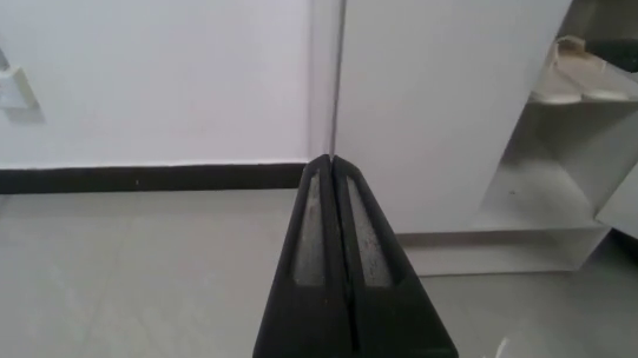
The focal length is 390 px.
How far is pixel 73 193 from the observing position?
663 mm

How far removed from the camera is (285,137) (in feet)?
2.14

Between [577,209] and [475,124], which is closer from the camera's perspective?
[475,124]

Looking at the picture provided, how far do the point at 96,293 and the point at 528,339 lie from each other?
0.62 meters

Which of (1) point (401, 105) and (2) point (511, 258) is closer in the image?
(1) point (401, 105)

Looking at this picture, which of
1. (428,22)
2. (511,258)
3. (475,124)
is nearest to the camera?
(428,22)

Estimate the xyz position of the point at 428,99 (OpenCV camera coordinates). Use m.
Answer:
(0.108, -0.079, 0.388)

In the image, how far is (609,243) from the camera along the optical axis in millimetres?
682

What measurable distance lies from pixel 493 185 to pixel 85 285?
24.48 inches

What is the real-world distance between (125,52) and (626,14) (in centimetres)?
66.1

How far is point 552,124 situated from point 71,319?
0.77 metres

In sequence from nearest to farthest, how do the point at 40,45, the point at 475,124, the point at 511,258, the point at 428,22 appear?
the point at 428,22
the point at 475,124
the point at 40,45
the point at 511,258

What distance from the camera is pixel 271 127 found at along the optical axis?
63.6 centimetres

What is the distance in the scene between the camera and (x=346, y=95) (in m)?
0.37

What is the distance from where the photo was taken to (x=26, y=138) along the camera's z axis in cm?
59.5

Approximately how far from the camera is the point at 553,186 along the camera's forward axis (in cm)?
58.3

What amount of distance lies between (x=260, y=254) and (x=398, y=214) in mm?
236

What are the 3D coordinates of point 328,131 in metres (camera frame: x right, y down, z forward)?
(0.009, -0.051, 0.414)

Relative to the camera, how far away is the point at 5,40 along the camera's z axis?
503 millimetres

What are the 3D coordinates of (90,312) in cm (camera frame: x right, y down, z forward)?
(-32.2, 18.8, 51.7)

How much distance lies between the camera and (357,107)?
1.258 feet

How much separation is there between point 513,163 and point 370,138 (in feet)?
1.06

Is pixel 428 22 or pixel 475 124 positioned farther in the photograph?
pixel 475 124
